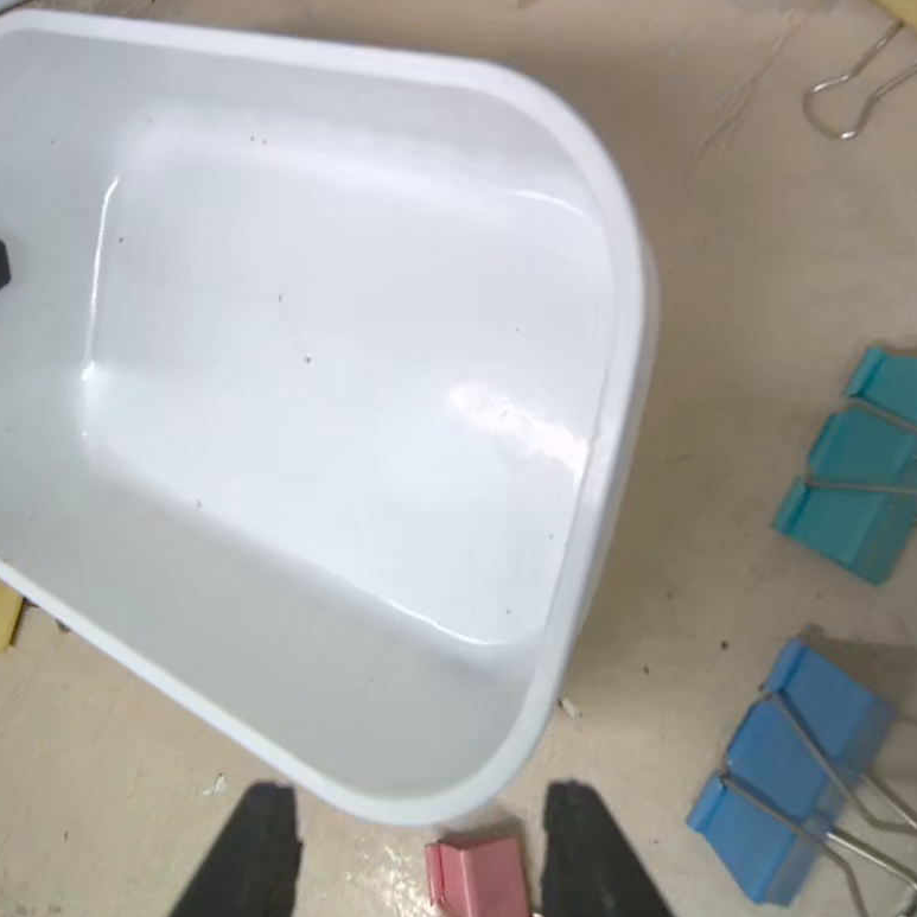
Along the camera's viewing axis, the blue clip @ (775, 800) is 7 in out.
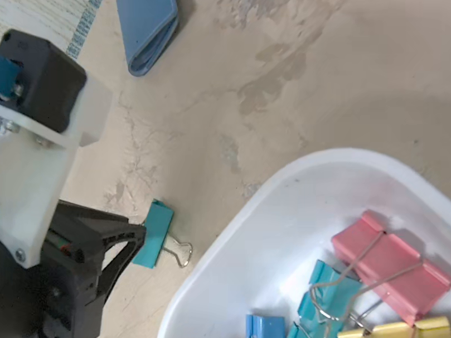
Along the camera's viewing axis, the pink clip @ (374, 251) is 7 in out.
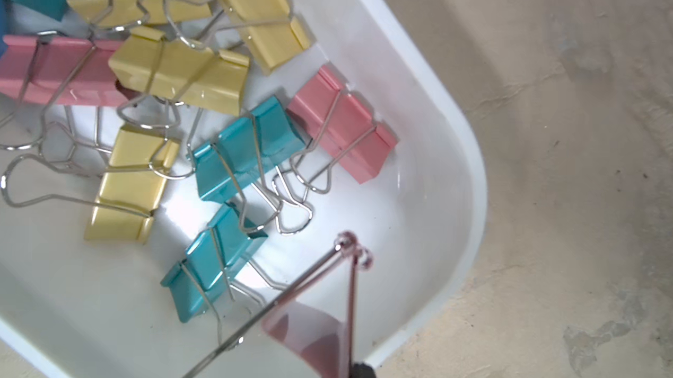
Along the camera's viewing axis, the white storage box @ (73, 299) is 6 in out.
